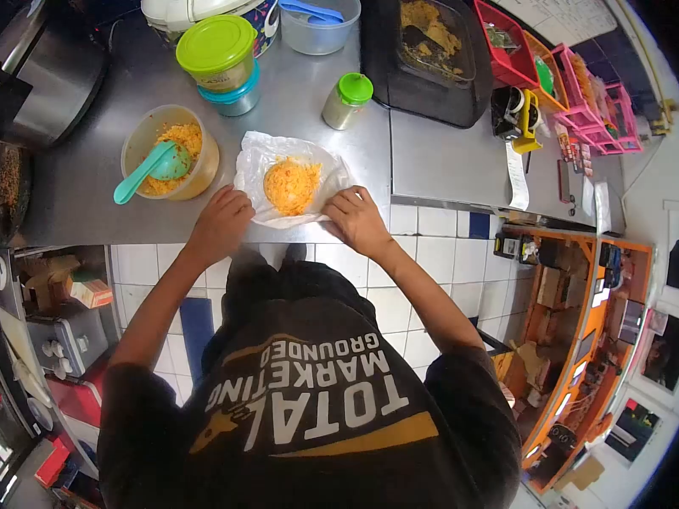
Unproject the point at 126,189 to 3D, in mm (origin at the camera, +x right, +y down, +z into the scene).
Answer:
(-323, -101, 293)

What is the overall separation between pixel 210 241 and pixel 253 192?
0.140 meters

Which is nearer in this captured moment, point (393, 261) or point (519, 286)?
point (393, 261)

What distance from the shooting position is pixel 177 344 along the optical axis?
1166 mm

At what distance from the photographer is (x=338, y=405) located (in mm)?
238

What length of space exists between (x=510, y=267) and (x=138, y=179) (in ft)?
6.524

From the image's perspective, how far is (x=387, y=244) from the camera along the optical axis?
0.453m

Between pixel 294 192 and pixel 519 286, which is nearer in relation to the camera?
pixel 294 192

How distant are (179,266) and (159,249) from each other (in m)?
1.009

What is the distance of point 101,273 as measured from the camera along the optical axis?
35.06 inches

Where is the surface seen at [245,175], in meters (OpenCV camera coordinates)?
(-0.179, -0.153, 0.464)

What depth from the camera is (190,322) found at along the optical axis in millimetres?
1183

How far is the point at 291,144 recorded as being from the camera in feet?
1.540

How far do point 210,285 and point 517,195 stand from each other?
1328 millimetres

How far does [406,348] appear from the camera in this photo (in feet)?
4.875

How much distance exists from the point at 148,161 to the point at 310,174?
0.307 meters

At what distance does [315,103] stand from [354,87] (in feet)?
0.794

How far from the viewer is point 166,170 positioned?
380mm

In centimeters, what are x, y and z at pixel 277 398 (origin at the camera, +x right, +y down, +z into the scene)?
(-5.9, 14.6, 23.1)

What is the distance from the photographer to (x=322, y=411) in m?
0.230
